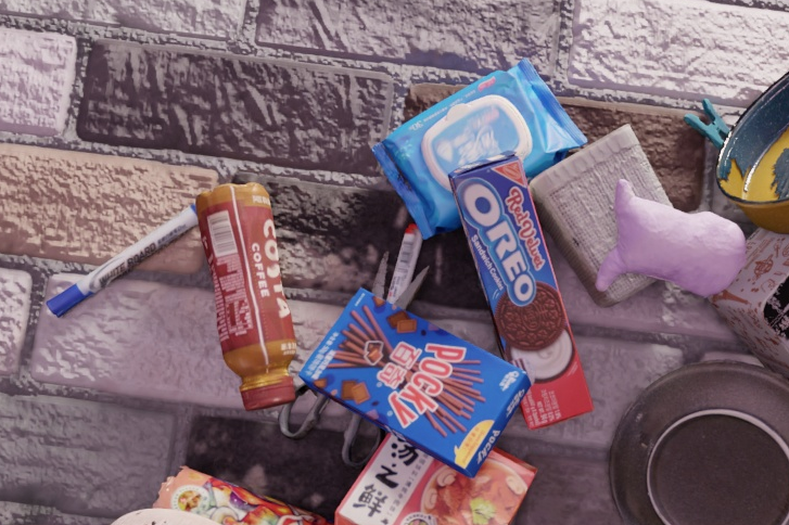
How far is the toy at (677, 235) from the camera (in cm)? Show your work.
Endpoints: (602, 262), (745, 262)
True size ≈ 10.5 cm
Apparent size = 745 - 602 = 143 px
Focal length ≈ 1000 px
Depth = focal length × true size / apparent size = 1000 × 10.5 / 143 = 73.4 cm
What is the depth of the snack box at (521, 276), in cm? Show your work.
Endpoints: (480, 161), (558, 423)
True size ≈ 21.1 cm
Apparent size = √((558 - 480)² + (423 - 161)²) = 273 px
Depth = focal length × true size / apparent size = 1000 × 21.1 / 273 = 77.3 cm
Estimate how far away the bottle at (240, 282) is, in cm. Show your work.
Endpoints: (228, 183), (270, 407)
True size ≈ 18.0 cm
Apparent size = √((270 - 228)² + (407 - 183)²) = 228 px
Depth = focal length × true size / apparent size = 1000 × 18.0 / 228 = 78.9 cm
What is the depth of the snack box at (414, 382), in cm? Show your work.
Endpoints: (329, 329), (504, 428)
True size ≈ 15.0 cm
Apparent size = √((504 - 329)² + (428 - 329)²) = 201 px
Depth = focal length × true size / apparent size = 1000 × 15.0 / 201 = 74.6 cm
